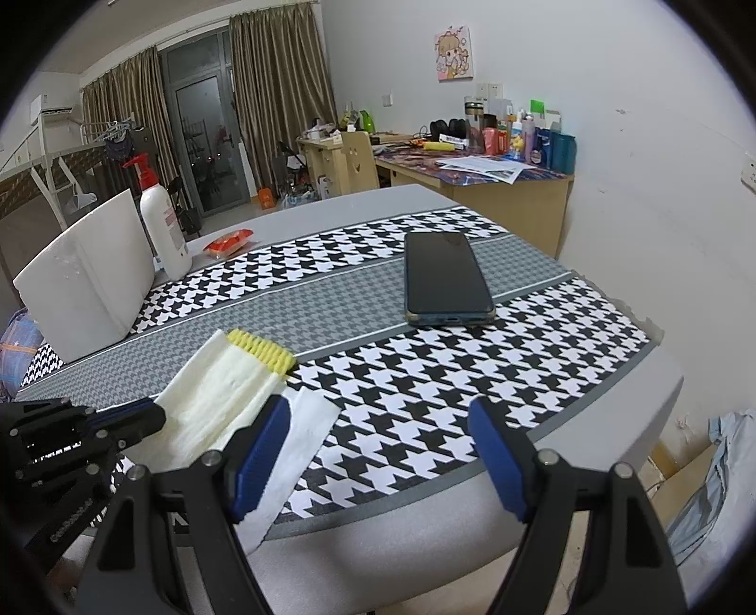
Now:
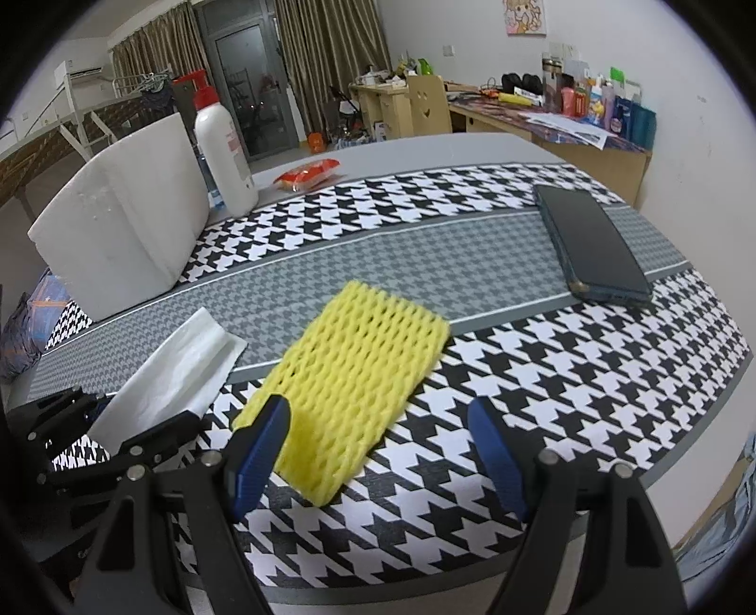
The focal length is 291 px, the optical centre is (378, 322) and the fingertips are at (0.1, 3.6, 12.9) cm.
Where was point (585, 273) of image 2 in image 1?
[419, 305]
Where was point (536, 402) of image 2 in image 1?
[351, 407]
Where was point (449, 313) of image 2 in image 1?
[300, 348]
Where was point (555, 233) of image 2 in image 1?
[406, 275]
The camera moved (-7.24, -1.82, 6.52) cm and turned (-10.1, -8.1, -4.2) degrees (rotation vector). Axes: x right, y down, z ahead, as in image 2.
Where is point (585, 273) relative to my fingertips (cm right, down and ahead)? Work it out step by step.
Match in image 1: (419, 305)
Lens distortion: too large to triangulate
Depth by eye ≈ 15.9 cm
Right of the camera ≈ 14.1 cm
Down from the camera ≈ -3.3 cm
From the fingertips = (right, down, depth) - fingertips = (14.1, -3.3, 15.9) - (0.1, 3.6, 12.9) = (14.0, -6.9, 3.0) cm
Between the fingers? no
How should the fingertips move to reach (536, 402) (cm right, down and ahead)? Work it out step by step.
Match in image 1: (351, 407)
Lens distortion: too large to triangulate
Depth by eye ≈ 12.6 cm
Right of the camera ≈ 7.9 cm
Down from the camera ≈ 4.0 cm
From the fingertips = (right, down, depth) - fingertips = (7.9, 4.0, 12.6) - (0.1, 3.6, 12.9) = (7.8, 0.4, -0.3) cm
Between the fingers? no
